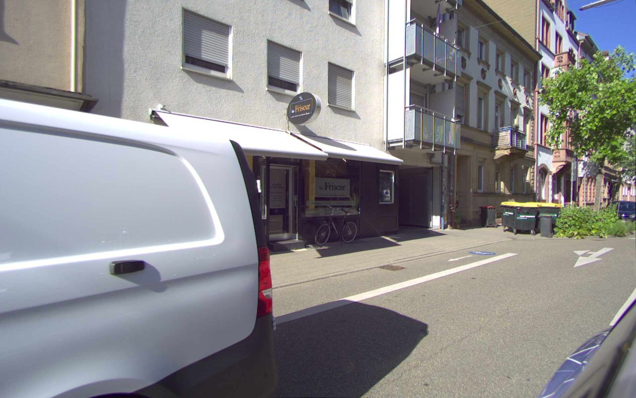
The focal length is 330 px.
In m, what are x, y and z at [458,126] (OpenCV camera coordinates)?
(5.76, -2.60, 13.03)

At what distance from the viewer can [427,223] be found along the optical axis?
49.8 feet

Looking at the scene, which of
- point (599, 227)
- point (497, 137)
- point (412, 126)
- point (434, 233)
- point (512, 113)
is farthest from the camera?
point (512, 113)

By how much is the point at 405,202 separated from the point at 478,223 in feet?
13.3

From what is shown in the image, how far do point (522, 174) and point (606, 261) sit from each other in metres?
15.0

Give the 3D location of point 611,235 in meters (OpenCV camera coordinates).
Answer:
(12.40, 1.61, 13.69)

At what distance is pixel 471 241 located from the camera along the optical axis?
11.5 metres

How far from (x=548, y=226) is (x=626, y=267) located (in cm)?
720

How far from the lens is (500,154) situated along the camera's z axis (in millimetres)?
17968

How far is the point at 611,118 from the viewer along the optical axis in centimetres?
1436

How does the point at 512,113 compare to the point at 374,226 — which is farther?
the point at 512,113

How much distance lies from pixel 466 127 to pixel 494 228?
4855 mm

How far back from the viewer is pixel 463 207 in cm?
1689

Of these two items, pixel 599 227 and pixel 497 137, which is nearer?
pixel 599 227

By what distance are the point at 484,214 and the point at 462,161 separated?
2.83m

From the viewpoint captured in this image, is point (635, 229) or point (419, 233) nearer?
point (419, 233)

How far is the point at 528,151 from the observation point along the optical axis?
71.7 ft

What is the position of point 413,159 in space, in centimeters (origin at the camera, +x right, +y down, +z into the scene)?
(404, -140, 1335)

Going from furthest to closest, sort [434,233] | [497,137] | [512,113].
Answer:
[512,113] > [497,137] > [434,233]

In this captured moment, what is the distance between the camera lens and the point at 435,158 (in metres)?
14.4

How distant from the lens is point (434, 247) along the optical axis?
10.2m

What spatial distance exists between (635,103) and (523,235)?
6480 mm

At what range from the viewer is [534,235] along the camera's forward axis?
13648 mm
